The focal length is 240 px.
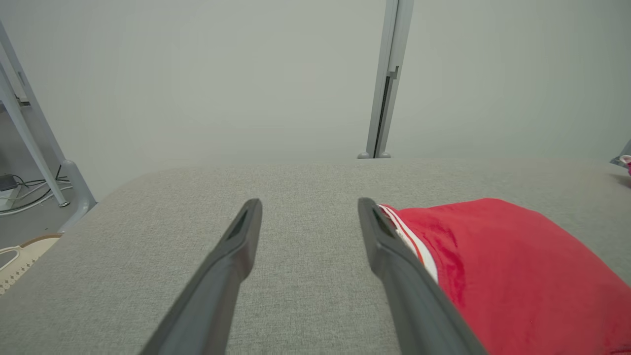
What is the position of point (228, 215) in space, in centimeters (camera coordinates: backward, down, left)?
(-30.8, 3.4, 11.1)

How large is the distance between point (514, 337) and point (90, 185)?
3.621 ft

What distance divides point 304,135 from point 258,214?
69.4cm

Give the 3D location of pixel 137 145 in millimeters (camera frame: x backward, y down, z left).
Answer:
(-731, -138, 555)

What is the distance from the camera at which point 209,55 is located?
62.7 cm

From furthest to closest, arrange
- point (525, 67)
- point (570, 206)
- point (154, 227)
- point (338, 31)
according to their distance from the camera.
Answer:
point (525, 67)
point (338, 31)
point (570, 206)
point (154, 227)

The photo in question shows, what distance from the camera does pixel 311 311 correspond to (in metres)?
0.20

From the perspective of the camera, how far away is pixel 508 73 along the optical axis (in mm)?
701

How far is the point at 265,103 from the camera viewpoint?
704mm

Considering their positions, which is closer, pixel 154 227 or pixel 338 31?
pixel 154 227

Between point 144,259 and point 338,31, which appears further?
point 338,31

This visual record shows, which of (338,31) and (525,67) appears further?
(525,67)

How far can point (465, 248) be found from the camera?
21.1 cm

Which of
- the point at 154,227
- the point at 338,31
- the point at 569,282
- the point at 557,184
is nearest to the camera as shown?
the point at 569,282

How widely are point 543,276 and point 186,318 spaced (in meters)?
0.27

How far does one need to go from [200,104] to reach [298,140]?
303 mm

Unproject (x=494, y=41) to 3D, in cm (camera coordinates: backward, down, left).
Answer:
(-65.3, -42.0, -50.5)

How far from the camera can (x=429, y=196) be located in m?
0.35

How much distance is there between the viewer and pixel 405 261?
0.07 meters

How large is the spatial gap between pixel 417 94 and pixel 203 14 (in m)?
0.62

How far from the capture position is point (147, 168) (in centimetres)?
76.9

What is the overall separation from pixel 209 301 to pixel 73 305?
10.06 inches

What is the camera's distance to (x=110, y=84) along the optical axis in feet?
2.09
